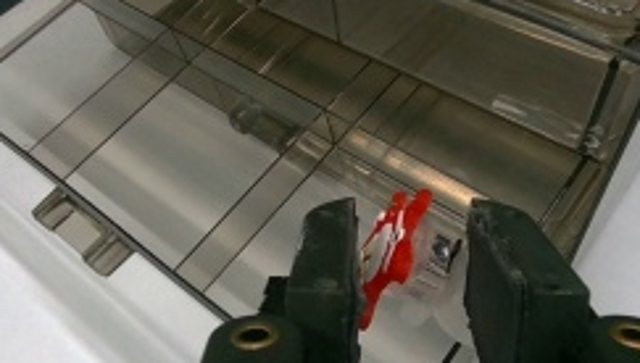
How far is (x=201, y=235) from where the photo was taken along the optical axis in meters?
0.217

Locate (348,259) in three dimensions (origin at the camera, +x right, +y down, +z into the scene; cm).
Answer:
(0.4, 1.0, 7.0)

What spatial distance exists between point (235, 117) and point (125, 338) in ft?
0.315

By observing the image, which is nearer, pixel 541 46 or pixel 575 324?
pixel 575 324

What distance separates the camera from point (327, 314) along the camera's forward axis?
0.208 feet

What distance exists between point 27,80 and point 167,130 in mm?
85

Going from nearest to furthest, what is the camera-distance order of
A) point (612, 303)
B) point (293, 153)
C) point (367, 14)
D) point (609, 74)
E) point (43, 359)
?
point (609, 74) < point (367, 14) < point (612, 303) < point (43, 359) < point (293, 153)

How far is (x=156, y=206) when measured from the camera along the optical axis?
229mm

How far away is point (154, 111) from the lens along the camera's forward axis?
260 mm

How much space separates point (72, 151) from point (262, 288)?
0.112m

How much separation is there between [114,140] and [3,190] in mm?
48

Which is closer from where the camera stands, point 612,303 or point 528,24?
point 528,24

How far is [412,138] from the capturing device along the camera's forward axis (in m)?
0.225

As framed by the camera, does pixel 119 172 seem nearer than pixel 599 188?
No

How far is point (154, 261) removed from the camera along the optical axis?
5.55 inches

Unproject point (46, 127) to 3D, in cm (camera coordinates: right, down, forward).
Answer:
(-12.0, -2.3, 26.4)

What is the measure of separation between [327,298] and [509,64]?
0.081 meters

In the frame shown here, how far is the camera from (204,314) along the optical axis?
0.648 ft

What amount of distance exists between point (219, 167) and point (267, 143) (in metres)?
0.021

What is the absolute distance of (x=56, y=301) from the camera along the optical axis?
0.688 ft

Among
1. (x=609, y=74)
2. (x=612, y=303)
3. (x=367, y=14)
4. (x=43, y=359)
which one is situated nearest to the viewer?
(x=609, y=74)

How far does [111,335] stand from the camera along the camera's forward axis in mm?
198

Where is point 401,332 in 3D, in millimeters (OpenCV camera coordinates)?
(27, 49, 182)
